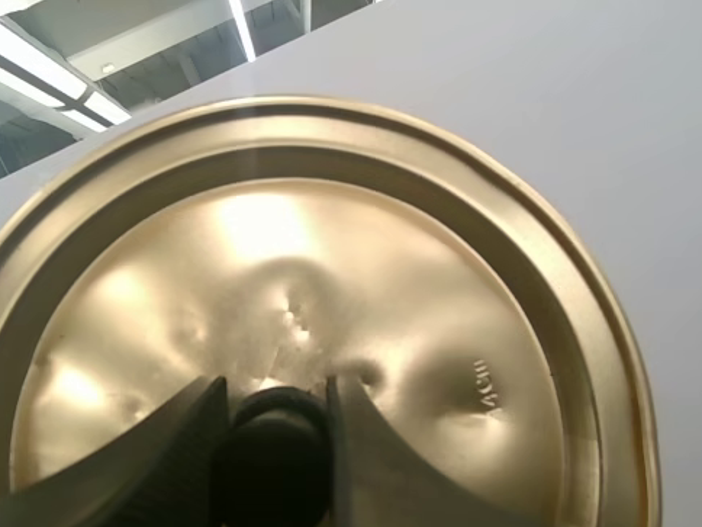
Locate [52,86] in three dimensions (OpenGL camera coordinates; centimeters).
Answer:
(-111.4, 66.2, -206.3)

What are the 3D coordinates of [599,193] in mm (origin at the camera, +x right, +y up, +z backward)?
(127, 36, -291)

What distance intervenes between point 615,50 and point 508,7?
0.065 m

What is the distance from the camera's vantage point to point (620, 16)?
0.325 meters

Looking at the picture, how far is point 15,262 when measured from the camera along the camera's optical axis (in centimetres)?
14.3

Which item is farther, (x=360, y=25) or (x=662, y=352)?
(x=360, y=25)

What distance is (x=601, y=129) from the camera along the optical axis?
30.2cm

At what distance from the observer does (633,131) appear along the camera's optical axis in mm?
301

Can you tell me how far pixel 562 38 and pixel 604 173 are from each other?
3.40 inches

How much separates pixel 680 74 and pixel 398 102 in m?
0.155

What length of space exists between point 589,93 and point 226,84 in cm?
20.0

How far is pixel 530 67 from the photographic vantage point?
315 millimetres

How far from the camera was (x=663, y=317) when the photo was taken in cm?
27.3

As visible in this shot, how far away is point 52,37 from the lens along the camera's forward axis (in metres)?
2.074

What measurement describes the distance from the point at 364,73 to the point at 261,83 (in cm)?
5.8

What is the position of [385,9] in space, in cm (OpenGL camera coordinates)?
(2.0, 14.8, -32.8)

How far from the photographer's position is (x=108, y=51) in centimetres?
231.3

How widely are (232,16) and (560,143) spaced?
254.9cm

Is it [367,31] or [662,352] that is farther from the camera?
[367,31]

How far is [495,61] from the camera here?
316 millimetres
